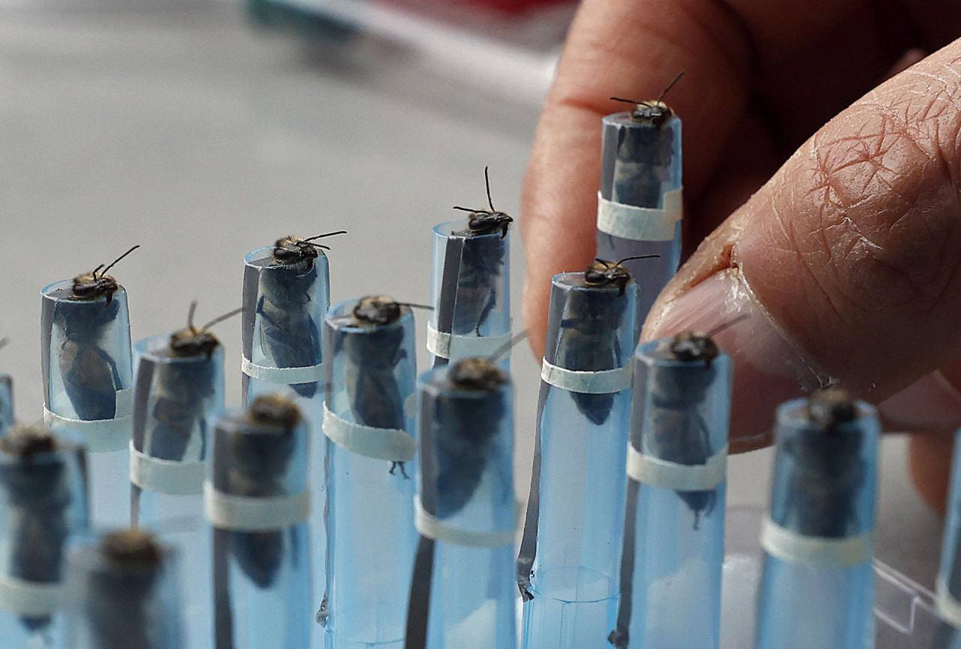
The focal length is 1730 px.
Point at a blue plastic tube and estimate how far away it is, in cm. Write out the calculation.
Position in the image: (291, 353)
Opposite edges: (277, 241), (323, 641)
Apparent span = √((323 - 277)² + (641 - 241)²) = 403 px
True span ≈ 3.5 cm
Distance = focal length · true span / apparent span = 1730 · 3.5 / 403 = 15.0 cm
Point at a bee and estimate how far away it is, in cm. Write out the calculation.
Position in the image: (473, 271)
Opposite edges: (446, 363), (486, 167)
Apparent span = √((486 - 446)² + (363 - 167)²) = 200 px
True span ≈ 1.8 cm
Distance = focal length · true span / apparent span = 1730 · 1.8 / 200 = 15.6 cm
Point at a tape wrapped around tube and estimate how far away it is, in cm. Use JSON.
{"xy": [815, 548], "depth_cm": 12.7}
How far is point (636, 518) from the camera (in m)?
0.140
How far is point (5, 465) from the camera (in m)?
0.125
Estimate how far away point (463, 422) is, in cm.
12.9
